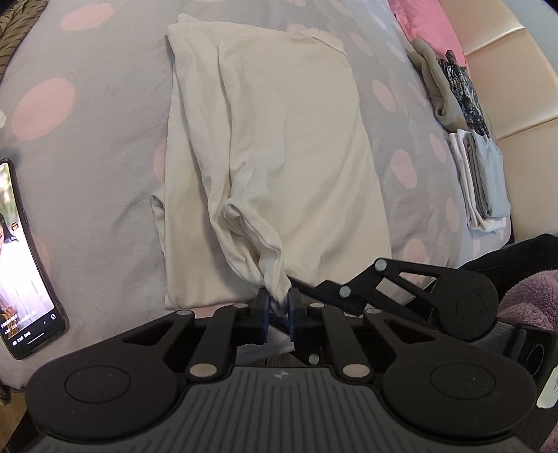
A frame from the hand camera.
Question: Of the two, the cream shirt at pixel (272, 146) and the surface at (191, 274), which is closest to the camera?
Answer: The surface at (191, 274).

Question: Using depth, how far is the bed at pixel (97, 139) from the cream shirt at pixel (272, 146)?
Answer: 16.5 cm.

Question: What is the distance between the camera and the bed at pixel (97, 139)?
Answer: 17.3 cm.

Question: Checking: how far is the surface at (278, 165) from the surface at (191, 274)?
Answer: 12.6 cm.

Question: How much farther from the viewer is the surface at (399, 80) than the surface at (78, 217)?
Answer: 30.5 cm.

Question: What is the Euclidean distance between the surface at (399, 80) and the surface at (352, 170)?
Answer: 36.5 cm.

Question: Could you work out the distance between the surface at (332, 257) and the surface at (83, 289)?
Answer: 23.1 cm.

Question: Tell me how far into the scene the surface at (332, 257) sits, measured from the camera.
Answer: 25.9 cm.

